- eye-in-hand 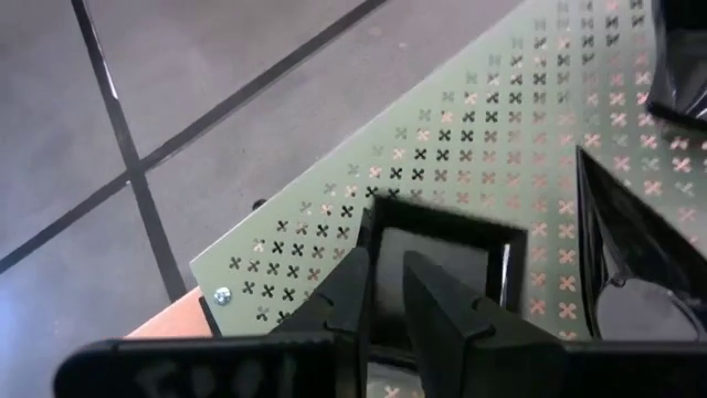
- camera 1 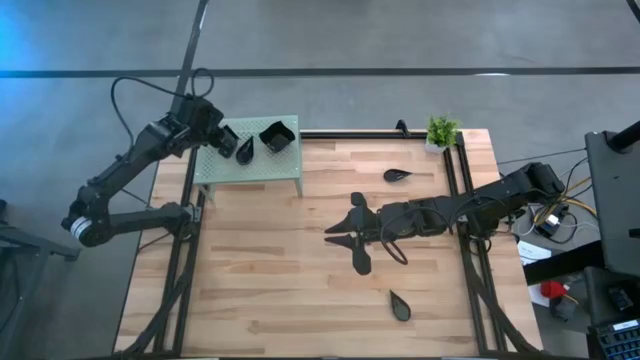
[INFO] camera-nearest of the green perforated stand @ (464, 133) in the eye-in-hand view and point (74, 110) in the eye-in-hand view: green perforated stand @ (464, 133) in the eye-in-hand view
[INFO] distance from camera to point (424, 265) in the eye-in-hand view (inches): 3.6
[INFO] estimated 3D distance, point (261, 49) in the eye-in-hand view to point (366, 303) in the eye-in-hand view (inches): 71.6
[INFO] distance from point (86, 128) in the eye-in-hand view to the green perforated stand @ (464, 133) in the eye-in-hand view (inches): 86.7
